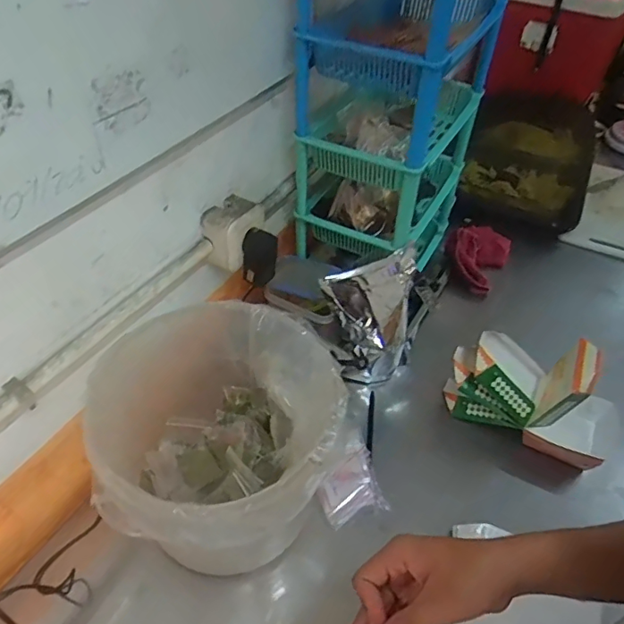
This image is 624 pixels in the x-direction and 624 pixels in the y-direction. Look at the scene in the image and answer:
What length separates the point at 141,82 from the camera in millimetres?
494

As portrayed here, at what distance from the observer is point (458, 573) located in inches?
16.05

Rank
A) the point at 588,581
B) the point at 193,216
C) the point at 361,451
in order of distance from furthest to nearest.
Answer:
the point at 361,451 → the point at 193,216 → the point at 588,581

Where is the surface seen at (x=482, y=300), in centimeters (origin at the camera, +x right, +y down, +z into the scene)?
(35.2, -2.3, 105.8)

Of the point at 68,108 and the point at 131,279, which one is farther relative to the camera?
the point at 131,279

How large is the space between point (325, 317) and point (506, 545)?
0.447 meters

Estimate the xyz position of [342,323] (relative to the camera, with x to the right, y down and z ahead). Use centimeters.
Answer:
(4.8, 1.8, 80.5)

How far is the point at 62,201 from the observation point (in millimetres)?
477

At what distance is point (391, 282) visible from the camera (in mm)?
790

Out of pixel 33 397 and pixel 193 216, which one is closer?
pixel 33 397

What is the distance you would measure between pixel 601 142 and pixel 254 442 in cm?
126.4

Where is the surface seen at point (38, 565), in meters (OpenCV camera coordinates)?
(-0.345, 0.320, 0.646)

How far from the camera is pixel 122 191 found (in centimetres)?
54.4

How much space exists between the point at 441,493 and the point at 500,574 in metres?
0.493

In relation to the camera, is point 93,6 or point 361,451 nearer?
point 93,6

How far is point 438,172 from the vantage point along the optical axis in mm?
925

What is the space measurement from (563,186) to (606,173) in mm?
332

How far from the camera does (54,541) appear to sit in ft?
2.178

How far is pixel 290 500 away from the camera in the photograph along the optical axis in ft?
2.210

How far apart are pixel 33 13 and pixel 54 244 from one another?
20.0cm

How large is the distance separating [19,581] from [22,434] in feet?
0.674

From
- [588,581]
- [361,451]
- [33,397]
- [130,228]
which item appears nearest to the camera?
[588,581]

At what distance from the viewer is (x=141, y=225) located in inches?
23.26
